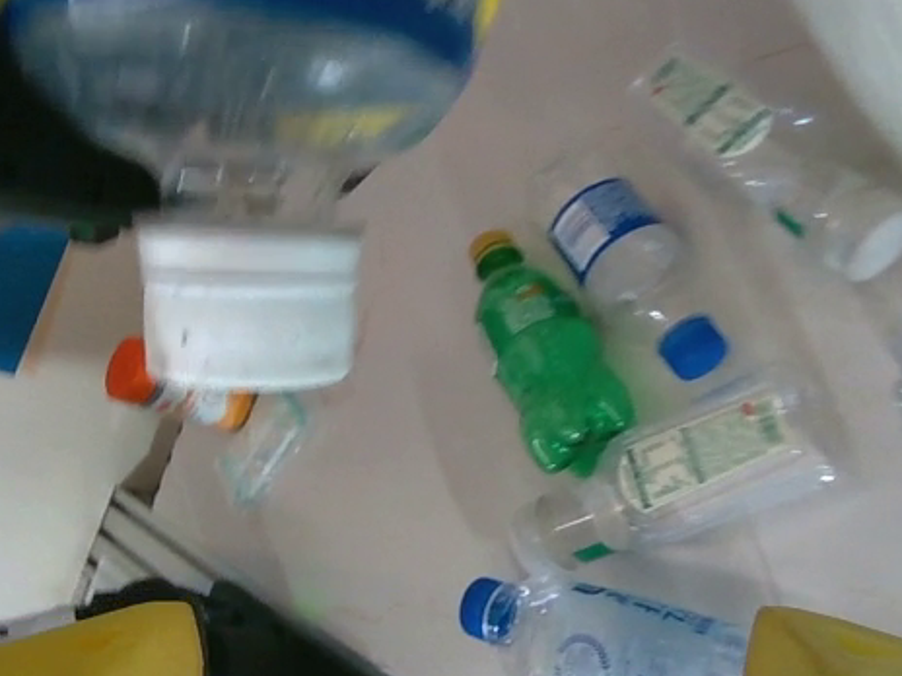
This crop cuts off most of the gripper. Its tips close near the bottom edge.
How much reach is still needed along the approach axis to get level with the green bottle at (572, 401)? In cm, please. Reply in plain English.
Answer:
Looks like 27.0 cm.
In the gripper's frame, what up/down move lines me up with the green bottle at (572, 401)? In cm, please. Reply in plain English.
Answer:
The up/down move of the end effector in its own frame that lines it up with the green bottle at (572, 401) is 11.5 cm down.
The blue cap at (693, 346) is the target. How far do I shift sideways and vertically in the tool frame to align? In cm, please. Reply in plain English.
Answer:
The sideways and vertical offset from the gripper's axis to the blue cap at (693, 346) is 10.7 cm right and 8.3 cm down.
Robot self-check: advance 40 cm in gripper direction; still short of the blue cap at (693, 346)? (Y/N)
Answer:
N.
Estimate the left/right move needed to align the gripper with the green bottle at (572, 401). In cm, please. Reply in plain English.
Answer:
It's 5.1 cm right.
